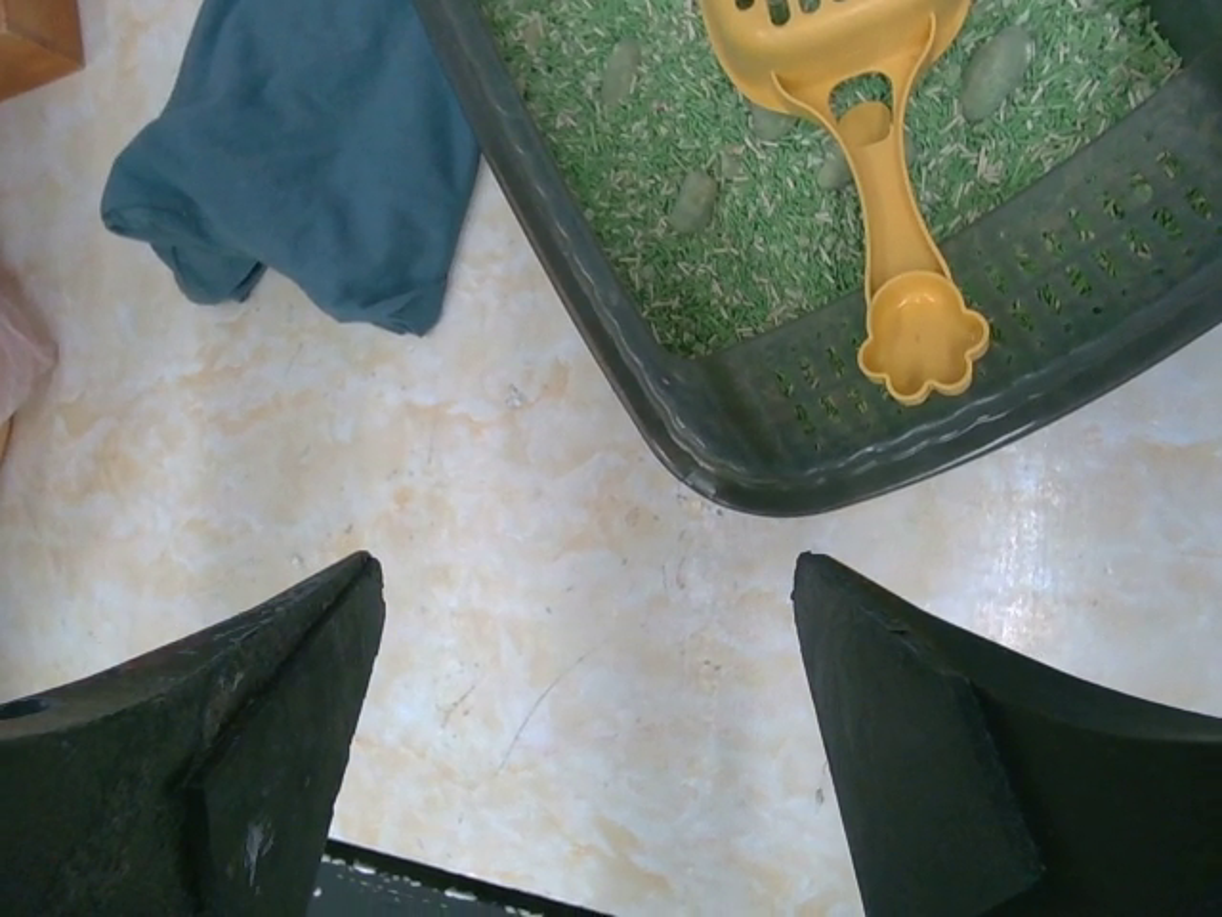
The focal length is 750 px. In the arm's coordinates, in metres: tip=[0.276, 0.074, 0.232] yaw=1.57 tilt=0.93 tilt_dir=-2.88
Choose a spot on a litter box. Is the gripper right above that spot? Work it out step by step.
Litter box: at (1093, 276)
Going straight down, the gripper lands at: (748, 515)
Gap right in the image ≈ 0.125 m
Gap up in the image ≈ 0.086 m
Image right, in the arm's axes = (cos(yaw), sin(yaw)) = (cos(1.57), sin(1.57)) = (0.001, 1.000)
Image up, in the arm's axes = (-sin(yaw), cos(yaw)) = (-1.000, 0.001)
Move = gap right × image right + gap up × image up = 0.125 × (0.001, 1.000) + 0.086 × (-1.000, 0.001) = (-0.086, 0.125) m
Target = tip + move = (0.276, 0.074) + (-0.086, 0.125) = (0.190, 0.199) m
Distance to move = √((-0.086)² + 0.125²) = 0.152 m
Lined up (within 0.02 m)? 0.152 ≥ 0.02, so no
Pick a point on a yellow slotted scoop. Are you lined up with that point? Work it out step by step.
Yellow slotted scoop: at (787, 52)
Going straight down, the gripper lands at: (748, 515)
Gap right in the image ≈ 0.025 m
Gap up in the image ≈ 0.178 m
Image right, in the arm's axes = (cos(yaw), sin(yaw)) = (cos(1.57), sin(1.57)) = (0.001, 1.000)
Image up, in the arm's axes = (-sin(yaw), cos(yaw)) = (-1.000, 0.001)
Move = gap right × image right + gap up × image up = 0.025 × (0.001, 1.000) + 0.178 × (-1.000, 0.001) = (-0.178, 0.025) m
Target = tip + move = (0.276, 0.074) + (-0.178, 0.025) = (0.098, 0.099) m
Distance to move = √((-0.178)² + 0.025²) = 0.180 m
Lined up (within 0.02 m)? 0.180 ≥ 0.02, so no
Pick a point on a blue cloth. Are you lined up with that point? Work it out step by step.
Blue cloth: at (312, 153)
Going straight down, the gripper lands at: (748, 515)
Gap right in the image ≈ -0.221 m
Gap up in the image ≈ 0.186 m
Image right, in the arm's axes = (cos(yaw), sin(yaw)) = (cos(1.57), sin(1.57)) = (0.001, 1.000)
Image up, in the arm's axes = (-sin(yaw), cos(yaw)) = (-1.000, 0.001)
Move = gap right × image right + gap up × image up = -0.221 × (0.001, 1.000) + 0.186 × (-1.000, 0.001) = (-0.186, -0.221) m
Target = tip + move = (0.276, 0.074) + (-0.186, -0.221) = (0.090, -0.147) m
Distance to move = √((-0.186)² + (-0.221)²) = 0.289 m
Lined up (within 0.02 m)? 0.289 ≥ 0.02, so no
